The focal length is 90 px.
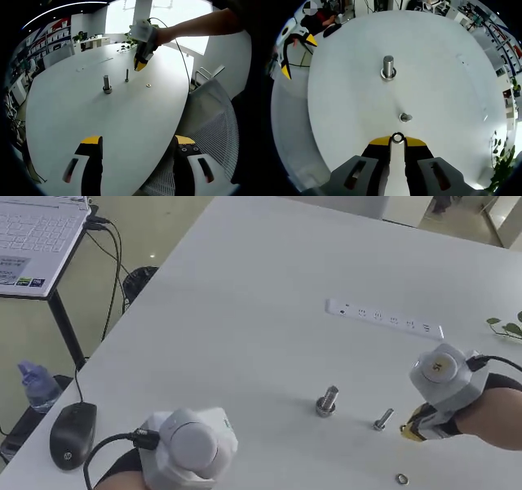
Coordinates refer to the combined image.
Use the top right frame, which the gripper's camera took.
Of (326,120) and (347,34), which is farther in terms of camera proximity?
(347,34)

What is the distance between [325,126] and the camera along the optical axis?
16.7 cm

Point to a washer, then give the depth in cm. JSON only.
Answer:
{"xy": [398, 138], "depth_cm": 12.8}

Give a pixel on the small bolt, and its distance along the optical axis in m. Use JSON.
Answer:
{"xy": [405, 118], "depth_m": 0.174}

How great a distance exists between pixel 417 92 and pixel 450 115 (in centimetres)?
11.4

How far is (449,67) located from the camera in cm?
23.0

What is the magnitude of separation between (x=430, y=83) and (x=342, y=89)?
0.751 feet

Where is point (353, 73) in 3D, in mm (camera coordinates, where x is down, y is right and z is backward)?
(-70, -110, -203)

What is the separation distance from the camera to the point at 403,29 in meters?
0.258

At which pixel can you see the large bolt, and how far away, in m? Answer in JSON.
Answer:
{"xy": [388, 67], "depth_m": 0.156}

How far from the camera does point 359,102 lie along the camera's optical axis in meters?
0.189

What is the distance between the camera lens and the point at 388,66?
15.2 centimetres

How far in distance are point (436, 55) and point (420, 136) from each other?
9.96 inches

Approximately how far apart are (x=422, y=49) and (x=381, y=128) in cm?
26.0

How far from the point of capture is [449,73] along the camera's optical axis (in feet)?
0.741

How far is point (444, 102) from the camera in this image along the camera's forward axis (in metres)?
0.203

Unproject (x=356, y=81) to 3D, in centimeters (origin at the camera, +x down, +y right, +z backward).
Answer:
(-4.6, -9.6, -19.9)

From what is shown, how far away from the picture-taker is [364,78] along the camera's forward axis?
0.662 ft

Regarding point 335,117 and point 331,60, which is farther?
point 331,60
